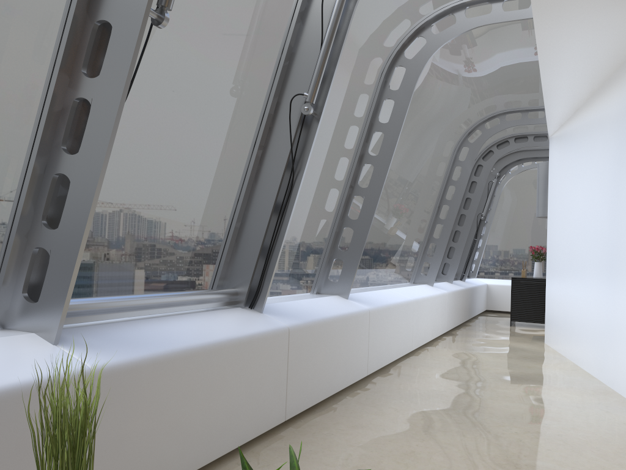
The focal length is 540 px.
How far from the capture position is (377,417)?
3671 millimetres

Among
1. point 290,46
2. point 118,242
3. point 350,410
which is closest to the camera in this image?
point 118,242

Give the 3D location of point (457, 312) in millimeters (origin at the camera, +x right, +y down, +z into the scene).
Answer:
(2325, 1244, 8719)

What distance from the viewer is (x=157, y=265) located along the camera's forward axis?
291 centimetres

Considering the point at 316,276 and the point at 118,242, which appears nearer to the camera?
the point at 118,242

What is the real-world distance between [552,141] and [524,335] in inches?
116

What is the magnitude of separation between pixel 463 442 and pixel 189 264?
1936mm

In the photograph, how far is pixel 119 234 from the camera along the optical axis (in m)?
2.60

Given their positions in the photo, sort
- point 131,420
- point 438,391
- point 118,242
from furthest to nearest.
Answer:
point 438,391 > point 118,242 > point 131,420

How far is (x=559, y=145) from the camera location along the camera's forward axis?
279 inches

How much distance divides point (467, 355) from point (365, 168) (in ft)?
8.78

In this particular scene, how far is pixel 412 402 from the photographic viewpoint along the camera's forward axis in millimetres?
4091

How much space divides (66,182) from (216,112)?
1.02 metres

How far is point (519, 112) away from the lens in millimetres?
7774

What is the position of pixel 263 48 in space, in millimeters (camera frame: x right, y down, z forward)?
(-286, -1081, 3147)

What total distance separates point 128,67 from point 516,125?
6741 mm

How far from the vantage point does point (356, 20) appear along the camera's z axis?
157 inches

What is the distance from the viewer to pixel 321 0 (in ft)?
10.5

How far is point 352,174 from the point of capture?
15.8 ft

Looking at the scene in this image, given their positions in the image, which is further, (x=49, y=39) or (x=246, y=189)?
(x=246, y=189)

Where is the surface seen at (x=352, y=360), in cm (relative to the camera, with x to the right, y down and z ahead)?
(32, 101, 437)

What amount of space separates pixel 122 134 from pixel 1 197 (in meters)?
0.60

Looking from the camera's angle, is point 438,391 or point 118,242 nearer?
point 118,242
